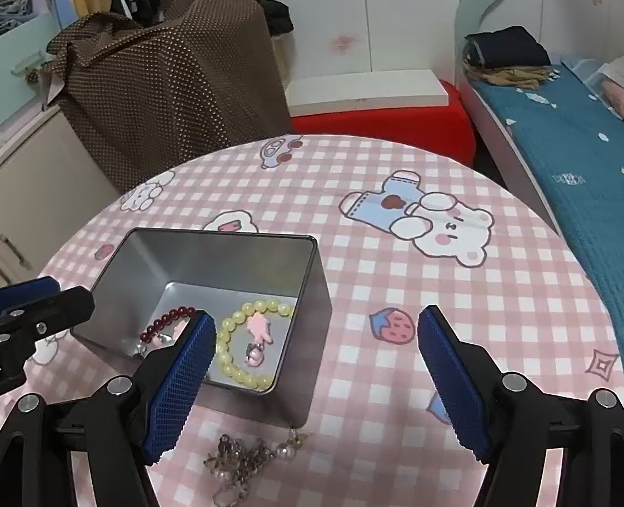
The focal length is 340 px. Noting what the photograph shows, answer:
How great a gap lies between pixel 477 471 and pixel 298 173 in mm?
312

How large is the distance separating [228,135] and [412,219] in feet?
2.120

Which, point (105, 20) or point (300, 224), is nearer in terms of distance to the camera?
point (300, 224)

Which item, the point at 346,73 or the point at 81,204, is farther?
the point at 346,73

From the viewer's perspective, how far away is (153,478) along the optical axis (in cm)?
17.1

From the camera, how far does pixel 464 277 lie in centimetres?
23.6

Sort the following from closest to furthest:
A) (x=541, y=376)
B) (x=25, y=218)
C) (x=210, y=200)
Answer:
(x=541, y=376) < (x=210, y=200) < (x=25, y=218)

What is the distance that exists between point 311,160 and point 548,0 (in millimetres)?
1517

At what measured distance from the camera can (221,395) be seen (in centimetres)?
15.5

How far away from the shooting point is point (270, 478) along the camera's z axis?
16.8 centimetres

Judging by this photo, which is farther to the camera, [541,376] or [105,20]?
[105,20]

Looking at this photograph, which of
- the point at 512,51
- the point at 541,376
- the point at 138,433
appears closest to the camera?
the point at 138,433

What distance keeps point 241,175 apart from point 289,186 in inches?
2.62

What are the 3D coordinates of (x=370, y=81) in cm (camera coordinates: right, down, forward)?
(24.2, -70.7, 127.7)

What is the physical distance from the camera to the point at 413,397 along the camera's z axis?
18.8cm

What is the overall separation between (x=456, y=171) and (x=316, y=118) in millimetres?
983

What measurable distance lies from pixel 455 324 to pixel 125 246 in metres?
0.238

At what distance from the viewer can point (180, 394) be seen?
86 millimetres

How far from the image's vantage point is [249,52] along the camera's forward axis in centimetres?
87.2

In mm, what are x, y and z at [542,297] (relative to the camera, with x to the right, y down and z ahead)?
(167, 35, 209)

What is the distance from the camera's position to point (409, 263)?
0.255 metres

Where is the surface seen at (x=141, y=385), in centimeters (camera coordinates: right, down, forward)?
(-4.4, 3.5, 7.7)

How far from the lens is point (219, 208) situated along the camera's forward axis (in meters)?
0.339
